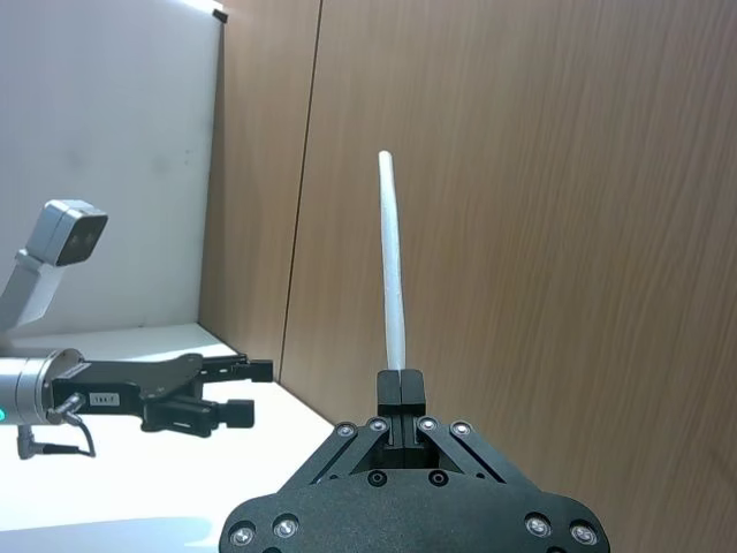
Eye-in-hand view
How much deeper does the point at x=149, y=44 sit in the image than the straw near x=392, y=265? [mm] Tell me briefly.
Answer: 669 mm farther.
Please tell me the depth of the point at x=704, y=484 as seen from the camera. [mm] Answer in a sentence.
Answer: The depth is 347 mm.
From the camera's point of view, is the point at x=141, y=72 more than 2000 mm away? (Y/N)
Answer: N
